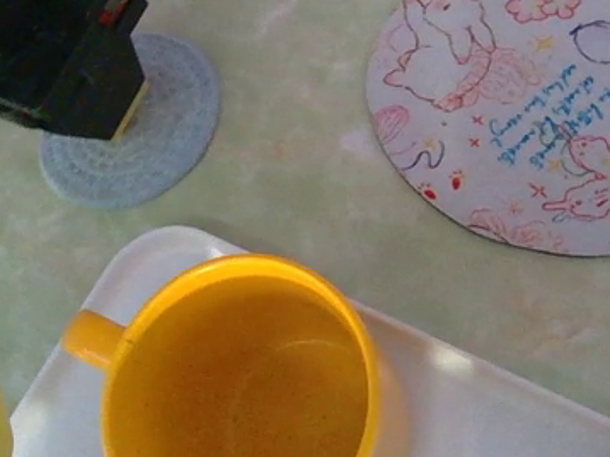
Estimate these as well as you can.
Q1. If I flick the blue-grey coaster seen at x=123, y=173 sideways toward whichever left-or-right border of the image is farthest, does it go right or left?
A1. Right.

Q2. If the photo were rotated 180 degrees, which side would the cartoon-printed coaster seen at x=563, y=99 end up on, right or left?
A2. Left.

